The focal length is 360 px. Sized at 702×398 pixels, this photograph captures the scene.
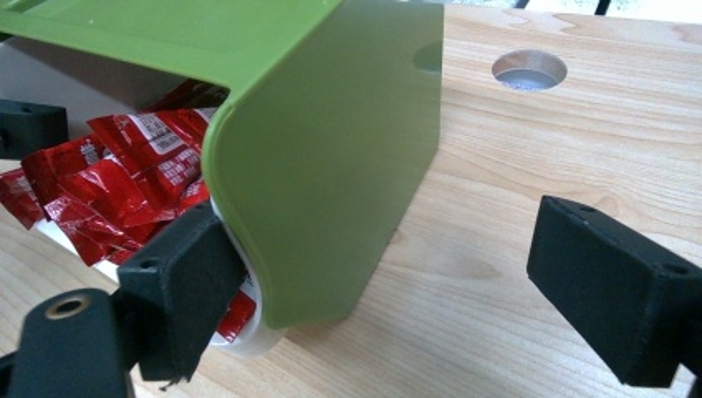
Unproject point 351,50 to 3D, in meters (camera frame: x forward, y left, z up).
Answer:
(0.102, -0.001, 0.043)

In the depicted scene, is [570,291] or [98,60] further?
[98,60]

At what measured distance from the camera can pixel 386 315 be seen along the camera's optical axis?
16.9 cm

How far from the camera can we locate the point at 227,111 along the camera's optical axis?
0.070 metres

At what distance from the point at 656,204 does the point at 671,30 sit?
0.556 feet

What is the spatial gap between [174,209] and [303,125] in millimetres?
68

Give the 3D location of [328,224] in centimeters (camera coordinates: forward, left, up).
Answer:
(12.1, 0.7, -0.8)

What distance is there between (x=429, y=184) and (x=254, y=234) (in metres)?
0.148

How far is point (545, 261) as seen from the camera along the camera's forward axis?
0.300 feet

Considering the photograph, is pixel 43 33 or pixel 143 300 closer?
pixel 143 300

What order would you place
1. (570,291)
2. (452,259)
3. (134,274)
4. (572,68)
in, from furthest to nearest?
(572,68), (452,259), (570,291), (134,274)

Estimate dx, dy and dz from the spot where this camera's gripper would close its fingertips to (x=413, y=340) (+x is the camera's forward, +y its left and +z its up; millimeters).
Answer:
(48, -19, -55)

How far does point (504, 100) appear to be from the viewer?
24.6 centimetres

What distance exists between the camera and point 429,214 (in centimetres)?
19.9

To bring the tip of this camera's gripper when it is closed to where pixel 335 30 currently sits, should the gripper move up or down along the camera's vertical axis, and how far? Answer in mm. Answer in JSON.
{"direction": "up", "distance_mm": 52}

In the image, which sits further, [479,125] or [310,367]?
[479,125]

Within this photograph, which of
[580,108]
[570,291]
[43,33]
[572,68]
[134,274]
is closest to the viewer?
[134,274]

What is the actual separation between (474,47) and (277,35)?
0.252 m

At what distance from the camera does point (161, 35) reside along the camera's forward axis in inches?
3.86

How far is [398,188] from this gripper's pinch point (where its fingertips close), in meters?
0.067

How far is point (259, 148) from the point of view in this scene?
0.080 meters

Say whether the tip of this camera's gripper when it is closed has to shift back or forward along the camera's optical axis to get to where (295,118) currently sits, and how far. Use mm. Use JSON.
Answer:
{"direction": "back", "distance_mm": 24}

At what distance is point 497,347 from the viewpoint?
6.02 inches

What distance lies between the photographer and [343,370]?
15.7 centimetres

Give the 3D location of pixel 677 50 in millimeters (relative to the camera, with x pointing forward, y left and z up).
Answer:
(248, -227, 103)

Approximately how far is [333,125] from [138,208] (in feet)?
0.253

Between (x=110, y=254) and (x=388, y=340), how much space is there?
4.61 inches
